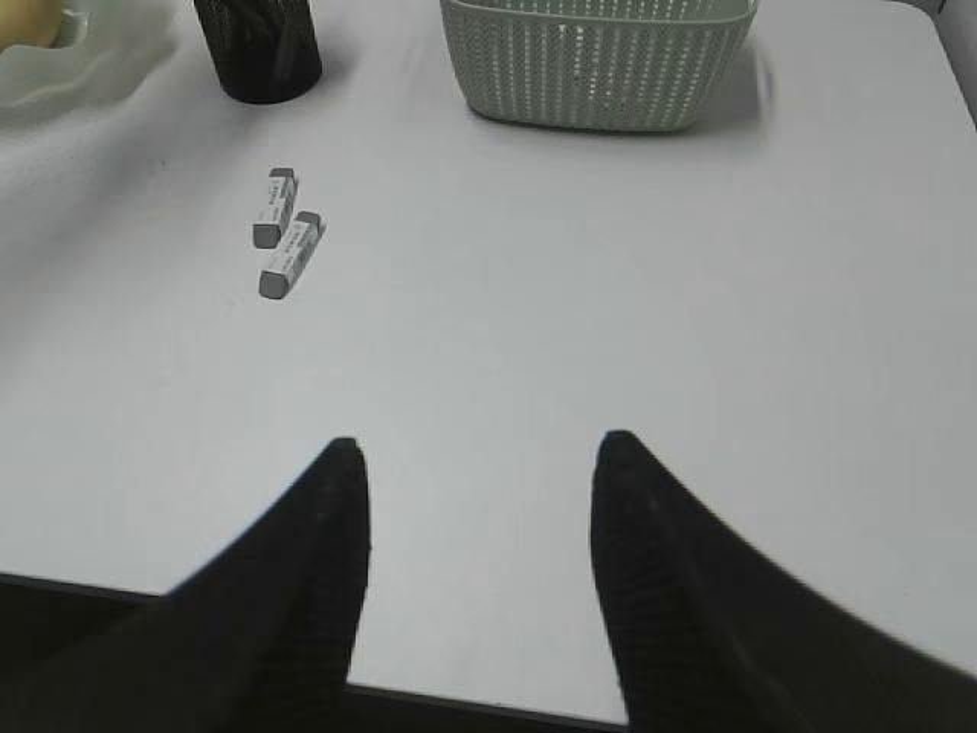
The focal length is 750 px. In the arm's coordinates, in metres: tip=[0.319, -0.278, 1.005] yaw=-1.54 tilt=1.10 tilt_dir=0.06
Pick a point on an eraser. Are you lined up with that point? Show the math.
Eraser: at (269, 228)
Where the gripper would land, going straight down: below the image
Offset right in the image: about -0.135 m
Offset up in the image: about 0.277 m
Image right, in the arm's axes = (cos(yaw), sin(yaw)) = (cos(-1.54), sin(-1.54)) = (0.031, -1.000)
Image up, in the arm's axes = (-sin(yaw), cos(yaw)) = (1.000, 0.031)
Move = offset right * image right + offset up * image up = -0.135 * (0.031, -1.000) + 0.277 * (1.000, 0.031) = (0.273, 0.144) m
Target = tip + move = (0.319, -0.278) + (0.273, 0.144) = (0.592, -0.134) m
Distance to move = sqrt(0.273^2 + 0.144^2) = 0.309 m
Lined up (within 0.02 m)? 0.309 >= 0.02, so no
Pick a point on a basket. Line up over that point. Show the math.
Basket: at (588, 64)
Where the gripper would land, going straight down: below the image
Offset right in the image: about 0.061 m
Offset up in the image: about 0.358 m
Image right, in the arm's axes = (cos(yaw), sin(yaw)) = (cos(-1.54), sin(-1.54)) = (0.031, -1.000)
Image up, in the arm's axes = (-sin(yaw), cos(yaw)) = (1.000, 0.031)
Move = offset right * image right + offset up * image up = 0.061 * (0.031, -1.000) + 0.358 * (1.000, 0.031) = (0.360, -0.050) m
Target = tip + move = (0.319, -0.278) + (0.360, -0.050) = (0.679, -0.328) m
Distance to move = sqrt(0.360^2 + (-0.050)^2) = 0.363 m
Lined up to begin with (within 0.02 m)? 0.363 >= 0.02, so no
